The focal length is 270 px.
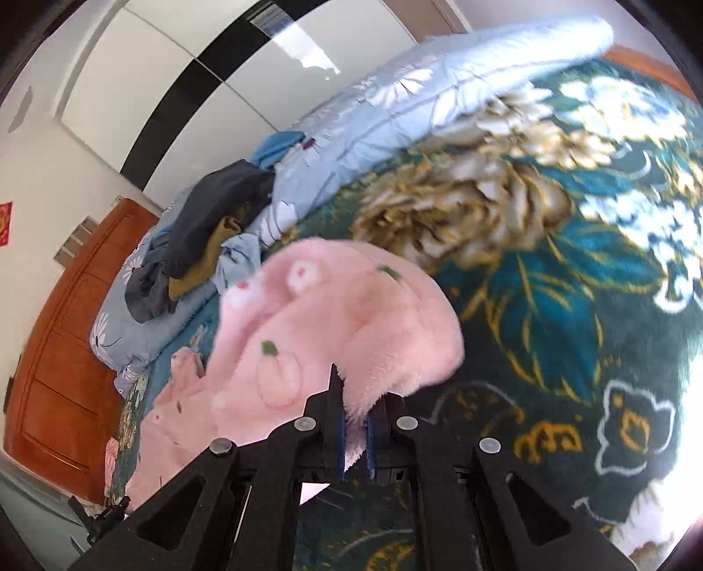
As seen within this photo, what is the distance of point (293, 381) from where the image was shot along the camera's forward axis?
14.9cm

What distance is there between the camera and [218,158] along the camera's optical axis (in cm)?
145.9

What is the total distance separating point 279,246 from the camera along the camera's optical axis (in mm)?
423

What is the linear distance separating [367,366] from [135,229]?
1.854 metres

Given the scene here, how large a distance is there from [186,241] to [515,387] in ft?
1.763

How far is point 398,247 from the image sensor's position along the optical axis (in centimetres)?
23.7

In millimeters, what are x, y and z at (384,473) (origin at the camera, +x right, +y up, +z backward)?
(9, -48, -64)

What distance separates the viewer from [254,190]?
462mm

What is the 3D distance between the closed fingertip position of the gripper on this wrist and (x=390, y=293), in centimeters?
4.5

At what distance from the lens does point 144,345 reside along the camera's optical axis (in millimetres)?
661

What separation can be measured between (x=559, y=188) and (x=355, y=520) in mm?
283

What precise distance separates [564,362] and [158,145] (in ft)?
7.121

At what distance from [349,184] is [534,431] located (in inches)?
14.84

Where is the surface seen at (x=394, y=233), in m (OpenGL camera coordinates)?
(0.042, 0.066, -0.250)

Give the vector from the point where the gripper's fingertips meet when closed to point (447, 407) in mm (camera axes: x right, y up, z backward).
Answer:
(54, -24, -11)

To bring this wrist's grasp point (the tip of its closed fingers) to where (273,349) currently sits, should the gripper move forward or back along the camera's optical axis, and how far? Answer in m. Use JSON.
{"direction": "forward", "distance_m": 0.031}

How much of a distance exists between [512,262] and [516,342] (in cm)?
5.8

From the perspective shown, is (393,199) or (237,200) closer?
(393,199)

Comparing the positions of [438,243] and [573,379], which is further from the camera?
[438,243]

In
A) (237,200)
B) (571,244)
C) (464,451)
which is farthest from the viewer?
(237,200)

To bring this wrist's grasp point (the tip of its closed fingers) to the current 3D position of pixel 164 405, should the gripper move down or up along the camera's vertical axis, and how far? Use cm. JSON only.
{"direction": "down", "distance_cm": 11.9}

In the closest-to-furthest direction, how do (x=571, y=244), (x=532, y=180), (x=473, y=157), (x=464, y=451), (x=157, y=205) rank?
1. (x=464, y=451)
2. (x=571, y=244)
3. (x=532, y=180)
4. (x=473, y=157)
5. (x=157, y=205)

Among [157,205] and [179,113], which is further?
[157,205]

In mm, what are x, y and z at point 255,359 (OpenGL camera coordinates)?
(-62, -37, -167)

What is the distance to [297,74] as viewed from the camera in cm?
112.6

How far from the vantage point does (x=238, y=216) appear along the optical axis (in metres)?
0.476

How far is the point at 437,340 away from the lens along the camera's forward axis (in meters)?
0.119
